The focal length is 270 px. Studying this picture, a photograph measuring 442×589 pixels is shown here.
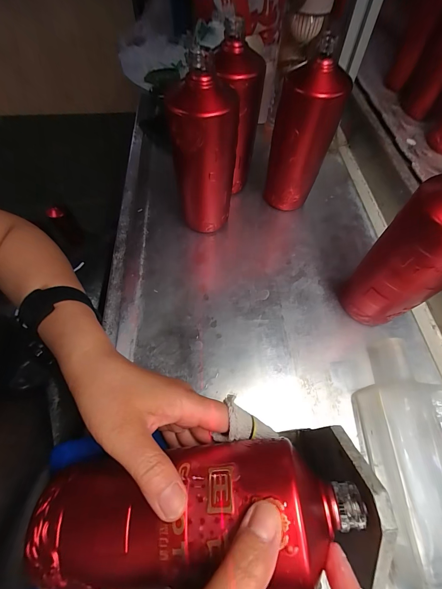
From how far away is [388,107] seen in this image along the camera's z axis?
25.07 inches

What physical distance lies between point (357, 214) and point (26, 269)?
19.18 inches

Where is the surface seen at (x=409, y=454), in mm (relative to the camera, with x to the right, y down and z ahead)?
(173, 146, 247)

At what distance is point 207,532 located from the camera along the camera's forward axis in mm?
151

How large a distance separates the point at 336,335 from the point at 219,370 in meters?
0.16

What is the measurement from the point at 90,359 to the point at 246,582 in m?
0.16

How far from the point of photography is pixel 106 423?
170 mm

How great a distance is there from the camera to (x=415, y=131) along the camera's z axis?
567mm

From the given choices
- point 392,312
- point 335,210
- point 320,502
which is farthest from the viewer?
point 335,210

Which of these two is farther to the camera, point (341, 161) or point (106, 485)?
point (341, 161)

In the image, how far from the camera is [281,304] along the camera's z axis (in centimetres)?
37.4

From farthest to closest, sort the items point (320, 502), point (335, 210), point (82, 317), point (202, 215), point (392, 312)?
point (335, 210), point (202, 215), point (392, 312), point (82, 317), point (320, 502)

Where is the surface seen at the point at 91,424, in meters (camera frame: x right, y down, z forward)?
(-0.082, 0.083, 0.172)

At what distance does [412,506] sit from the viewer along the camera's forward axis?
232 millimetres

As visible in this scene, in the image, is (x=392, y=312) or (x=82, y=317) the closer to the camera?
(x=82, y=317)

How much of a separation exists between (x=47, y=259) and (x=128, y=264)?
11.7 centimetres

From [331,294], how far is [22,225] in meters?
0.40

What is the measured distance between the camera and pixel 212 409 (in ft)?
0.67

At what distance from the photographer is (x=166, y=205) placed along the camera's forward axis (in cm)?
45.4

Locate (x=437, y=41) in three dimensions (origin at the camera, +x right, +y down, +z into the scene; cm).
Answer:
(44.0, -51.6, 54.8)

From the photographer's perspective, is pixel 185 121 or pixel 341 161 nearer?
pixel 185 121

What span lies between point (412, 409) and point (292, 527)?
0.637 feet

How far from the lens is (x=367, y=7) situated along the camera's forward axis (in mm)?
459
